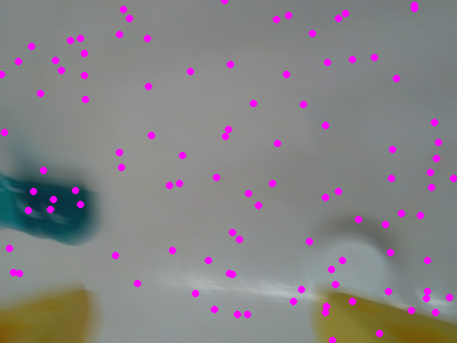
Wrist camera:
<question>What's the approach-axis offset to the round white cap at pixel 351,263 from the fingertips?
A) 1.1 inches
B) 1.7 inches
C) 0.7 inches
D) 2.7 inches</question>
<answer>D</answer>
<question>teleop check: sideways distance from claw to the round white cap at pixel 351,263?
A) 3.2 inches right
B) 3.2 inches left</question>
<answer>A</answer>
